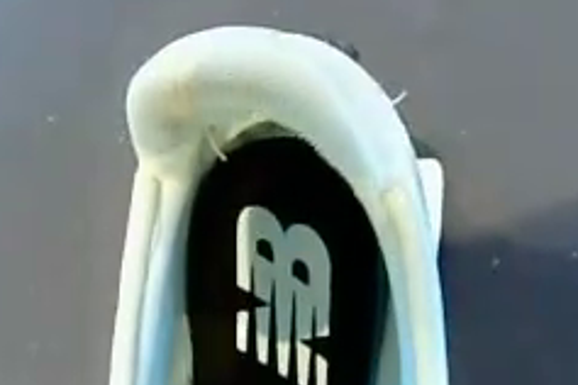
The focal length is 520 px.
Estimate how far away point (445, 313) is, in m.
0.19
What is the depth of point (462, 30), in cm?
18.7
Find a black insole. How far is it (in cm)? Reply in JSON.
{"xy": [284, 281], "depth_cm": 12.4}
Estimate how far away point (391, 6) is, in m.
0.19
